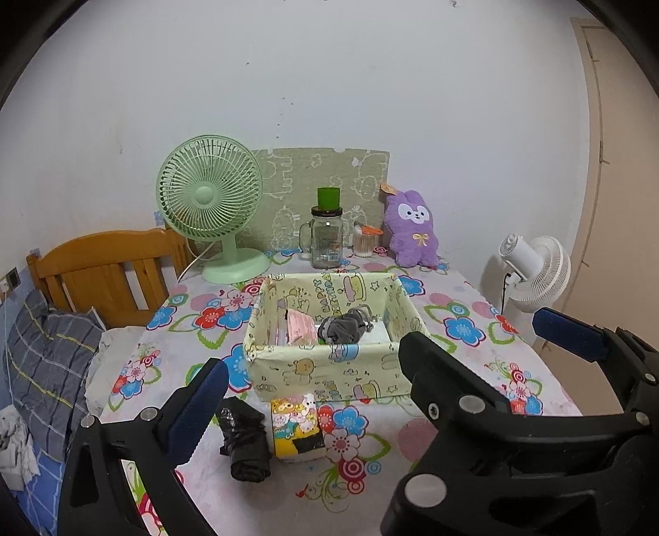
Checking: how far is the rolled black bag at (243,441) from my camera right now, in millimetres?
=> 205
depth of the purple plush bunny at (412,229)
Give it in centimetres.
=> 60.0
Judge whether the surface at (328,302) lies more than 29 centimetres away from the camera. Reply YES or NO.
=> YES
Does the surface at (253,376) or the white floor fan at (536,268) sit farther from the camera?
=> white floor fan at (536,268)
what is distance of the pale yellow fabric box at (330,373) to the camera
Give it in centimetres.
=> 25.2
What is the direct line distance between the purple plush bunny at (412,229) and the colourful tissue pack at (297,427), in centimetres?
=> 52.4
